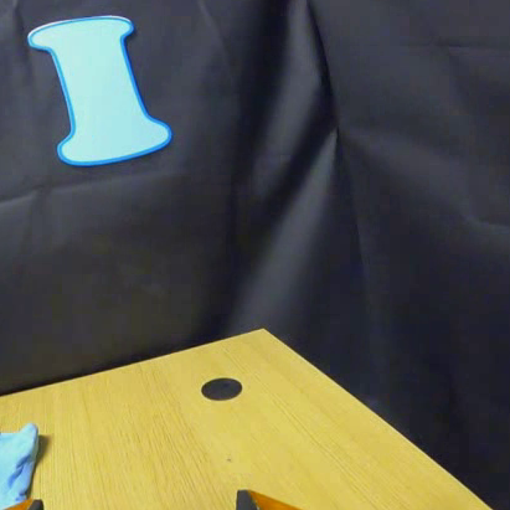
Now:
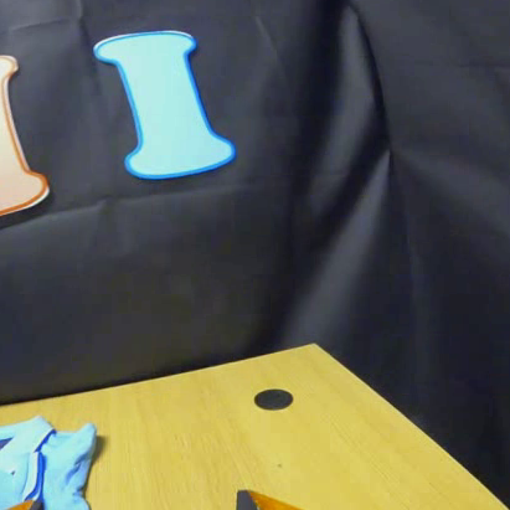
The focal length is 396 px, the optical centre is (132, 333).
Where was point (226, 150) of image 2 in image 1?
[162, 134]
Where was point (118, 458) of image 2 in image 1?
[62, 458]
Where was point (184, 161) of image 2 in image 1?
[118, 146]
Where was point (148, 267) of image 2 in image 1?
[83, 258]
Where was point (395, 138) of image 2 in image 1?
[342, 119]
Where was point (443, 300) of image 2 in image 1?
[396, 281]
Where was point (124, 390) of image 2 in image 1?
[67, 386]
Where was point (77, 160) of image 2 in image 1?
[8, 150]
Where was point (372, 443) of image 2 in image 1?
[327, 432]
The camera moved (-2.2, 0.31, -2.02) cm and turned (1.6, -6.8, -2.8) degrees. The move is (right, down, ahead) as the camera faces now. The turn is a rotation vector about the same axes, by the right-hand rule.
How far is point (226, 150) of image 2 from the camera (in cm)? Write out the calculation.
Same point in image 1: (162, 134)
Lens distortion: too large to triangulate
Estimated depth ≈ 52.9 cm
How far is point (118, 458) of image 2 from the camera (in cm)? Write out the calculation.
Same point in image 1: (62, 458)
Lens distortion: too large to triangulate
Estimated depth ≈ 46.4 cm
